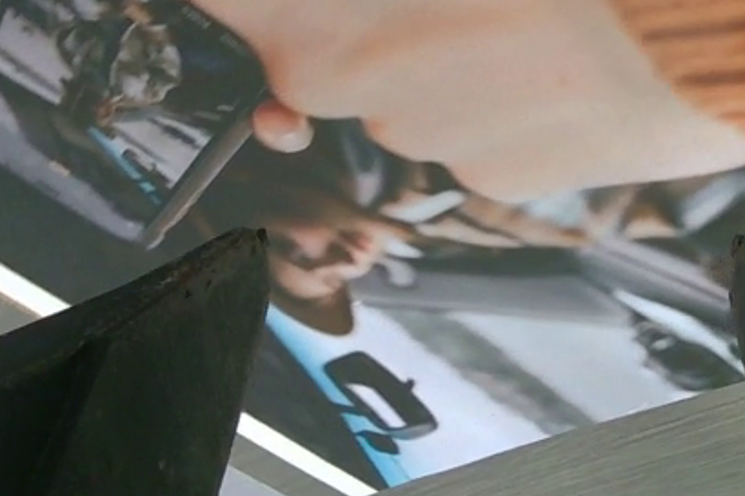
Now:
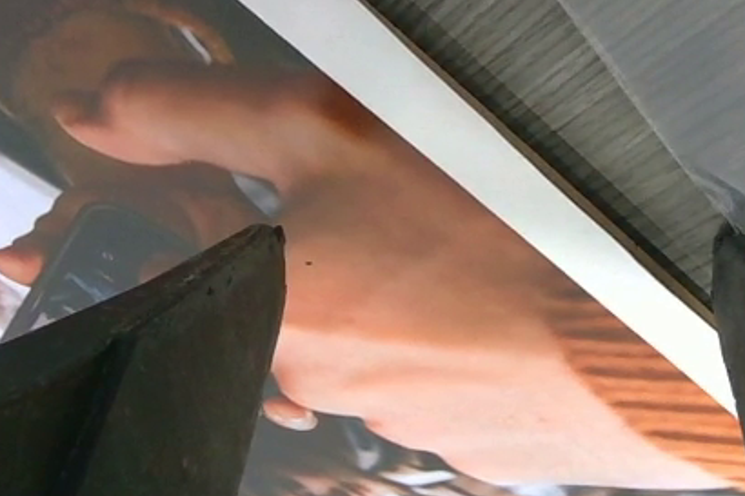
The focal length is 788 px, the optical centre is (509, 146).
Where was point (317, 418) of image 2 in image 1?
[312, 129]
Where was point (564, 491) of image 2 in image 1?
[584, 200]
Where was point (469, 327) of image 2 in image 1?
out of view
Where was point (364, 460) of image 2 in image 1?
[364, 190]
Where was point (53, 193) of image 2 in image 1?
out of view
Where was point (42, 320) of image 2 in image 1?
[8, 22]
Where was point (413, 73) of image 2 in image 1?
out of view
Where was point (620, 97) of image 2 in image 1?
out of view
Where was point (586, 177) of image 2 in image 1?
out of view
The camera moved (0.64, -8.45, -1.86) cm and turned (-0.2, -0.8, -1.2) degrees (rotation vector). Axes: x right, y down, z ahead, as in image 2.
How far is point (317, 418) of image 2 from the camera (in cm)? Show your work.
Same point in image 1: (312, 129)
Lens distortion: small
Corrected for the turn = (312, 129) rotated by (0.2, 0.8, 1.2) degrees = (324, 122)
Parallax in y = 122 - 418 = -296 px
Pixels from centre = 122 - 146 = -24 px
Depth = (focal length * move down - pixels from centre * move ahead) / parallax = (788 * (-8.45) - (-24) * (-1.86)) / (-296) = (-6658.6 - 44.64) / (-296) = -6703.24 / (-296) = 22.6 cm
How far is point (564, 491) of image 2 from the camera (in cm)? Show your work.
Same point in image 1: (584, 200)
Lens distortion: small
Corrected for the turn = (584, 200) rotated by (0.2, 0.8, 1.2) degrees = (594, 199)
Parallax in y = 199 - 491 = -292 px
Pixels from centre = 199 - 146 = 53 px
Depth = (focal length * move down - pixels from centre * move ahead) / parallax = (788 * (-8.45) - 53 * (-1.86)) / (-292) = (-6658.6 - (-98.58)) / (-292) = -6560.02 / (-292) = 22.5 cm
